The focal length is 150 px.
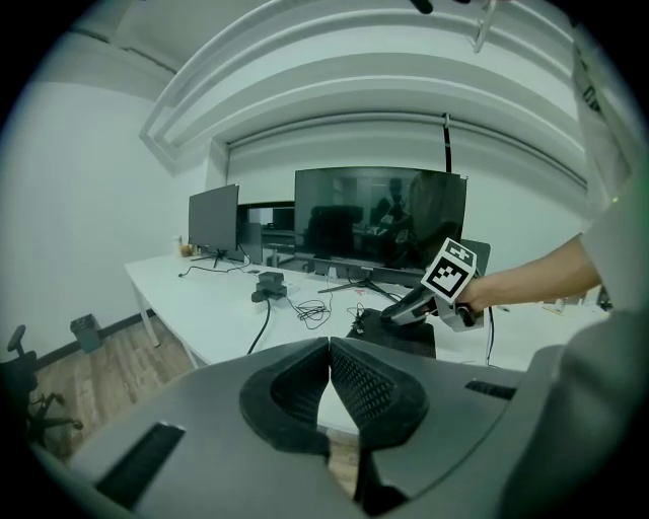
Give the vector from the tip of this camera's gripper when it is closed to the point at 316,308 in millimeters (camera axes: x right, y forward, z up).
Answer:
(-38, 356, -98)

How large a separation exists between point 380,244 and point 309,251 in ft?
0.913

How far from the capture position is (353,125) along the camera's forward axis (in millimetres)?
807

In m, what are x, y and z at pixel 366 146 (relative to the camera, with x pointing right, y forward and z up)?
(0.250, 0.815, 0.717)

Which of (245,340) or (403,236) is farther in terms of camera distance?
(403,236)

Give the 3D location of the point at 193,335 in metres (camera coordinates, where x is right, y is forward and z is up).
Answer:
(-0.326, 0.282, -0.183)

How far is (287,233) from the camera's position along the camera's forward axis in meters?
1.162

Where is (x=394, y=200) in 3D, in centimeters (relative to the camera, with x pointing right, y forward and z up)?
(22.7, 46.6, 20.1)

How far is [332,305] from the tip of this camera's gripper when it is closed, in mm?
394

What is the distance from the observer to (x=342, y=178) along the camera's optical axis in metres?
0.507

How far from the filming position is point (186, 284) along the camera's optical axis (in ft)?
1.770

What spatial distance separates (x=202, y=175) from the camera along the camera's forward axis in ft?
3.406

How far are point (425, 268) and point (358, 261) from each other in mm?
241

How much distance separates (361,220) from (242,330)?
0.495m

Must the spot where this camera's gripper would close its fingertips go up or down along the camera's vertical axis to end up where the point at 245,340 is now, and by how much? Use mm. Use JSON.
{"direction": "down", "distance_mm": 130}

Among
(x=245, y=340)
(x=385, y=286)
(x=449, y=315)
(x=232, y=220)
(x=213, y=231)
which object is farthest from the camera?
(x=213, y=231)

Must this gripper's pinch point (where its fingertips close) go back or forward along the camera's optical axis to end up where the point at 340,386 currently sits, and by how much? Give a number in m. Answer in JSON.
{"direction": "back", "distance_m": 0.021}

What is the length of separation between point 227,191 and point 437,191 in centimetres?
98.1

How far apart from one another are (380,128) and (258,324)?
120.3cm

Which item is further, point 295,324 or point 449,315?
point 295,324

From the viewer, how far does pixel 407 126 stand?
70.7cm

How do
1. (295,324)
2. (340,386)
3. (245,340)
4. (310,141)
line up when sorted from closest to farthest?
(340,386) → (245,340) → (295,324) → (310,141)

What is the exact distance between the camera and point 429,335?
1.104ft

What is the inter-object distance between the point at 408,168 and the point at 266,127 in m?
1.182

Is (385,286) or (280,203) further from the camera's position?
(280,203)

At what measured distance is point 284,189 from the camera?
1044mm

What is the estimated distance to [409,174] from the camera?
1.410 ft
